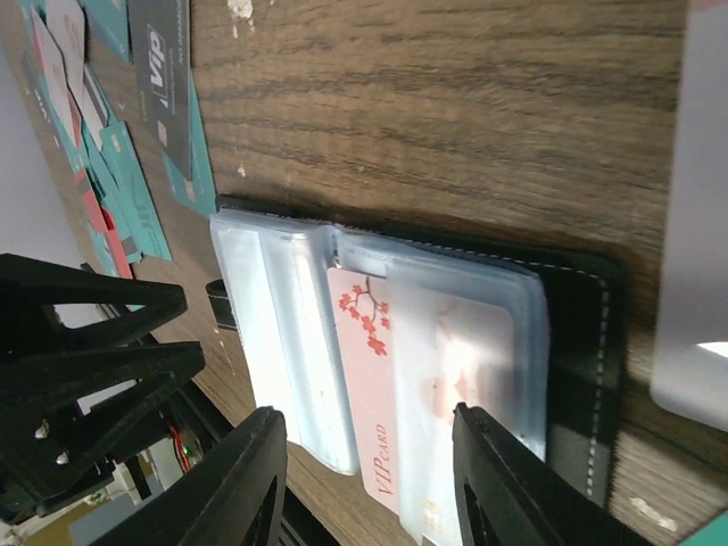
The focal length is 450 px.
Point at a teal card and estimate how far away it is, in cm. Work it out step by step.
Pixel: (117, 150)
Edge pixels: (109, 126), (155, 255)
Size in pixels = √((155 - 109)² + (255 - 126)²) = 137 px
Physical size ≈ 8.5 cm
Depth = focal length × physical size / size in pixels = 450 × 8.5 / 137 = 27.9 cm
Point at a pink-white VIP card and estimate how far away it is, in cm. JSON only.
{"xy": [360, 302], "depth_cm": 12.0}
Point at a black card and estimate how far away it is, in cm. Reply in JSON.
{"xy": [157, 23], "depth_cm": 17.5}
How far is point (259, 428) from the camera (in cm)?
8.0
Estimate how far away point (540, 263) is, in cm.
8.8
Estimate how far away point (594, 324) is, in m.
0.084
